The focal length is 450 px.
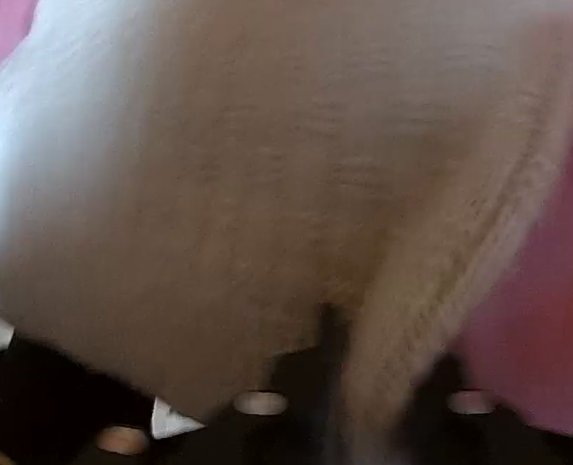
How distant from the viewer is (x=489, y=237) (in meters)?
0.091

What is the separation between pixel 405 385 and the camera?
89 millimetres

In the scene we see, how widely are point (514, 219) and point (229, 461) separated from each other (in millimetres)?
76

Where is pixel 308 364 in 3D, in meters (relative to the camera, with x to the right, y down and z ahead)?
(0.004, 0.029, 0.095)

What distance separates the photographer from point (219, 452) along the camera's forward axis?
0.070m

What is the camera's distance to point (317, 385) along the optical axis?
8.8cm

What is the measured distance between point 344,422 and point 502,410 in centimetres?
3.5

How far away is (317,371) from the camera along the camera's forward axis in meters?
0.092

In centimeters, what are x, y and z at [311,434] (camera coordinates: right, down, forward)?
(0.3, 3.7, 7.7)

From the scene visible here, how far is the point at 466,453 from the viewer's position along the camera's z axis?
0.228ft

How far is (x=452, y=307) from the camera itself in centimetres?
9.0

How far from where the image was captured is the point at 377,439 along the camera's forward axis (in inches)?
3.57

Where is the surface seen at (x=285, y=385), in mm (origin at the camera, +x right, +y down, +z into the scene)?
(-1, 31, 89)

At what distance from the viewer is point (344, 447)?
93 millimetres
